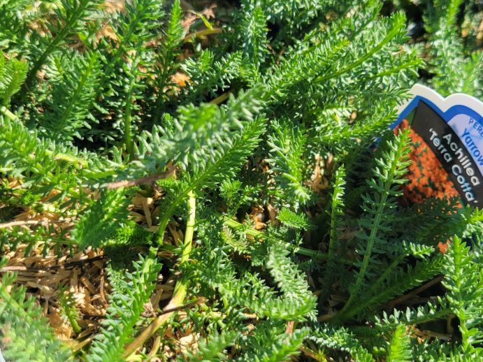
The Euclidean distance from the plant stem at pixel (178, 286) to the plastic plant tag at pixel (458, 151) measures 0.121 m.
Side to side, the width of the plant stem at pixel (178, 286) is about 0.004 m.
